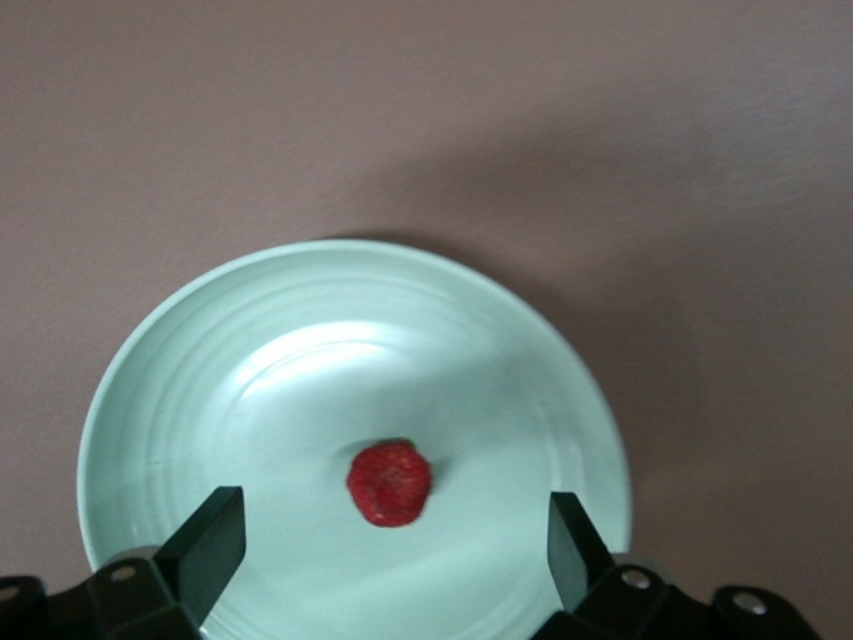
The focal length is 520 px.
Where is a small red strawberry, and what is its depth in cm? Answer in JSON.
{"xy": [389, 480], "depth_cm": 18.0}
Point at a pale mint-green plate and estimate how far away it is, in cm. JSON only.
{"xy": [300, 354], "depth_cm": 19.6}
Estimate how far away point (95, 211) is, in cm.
19.6
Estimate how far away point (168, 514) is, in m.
0.203
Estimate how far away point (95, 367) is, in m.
0.206
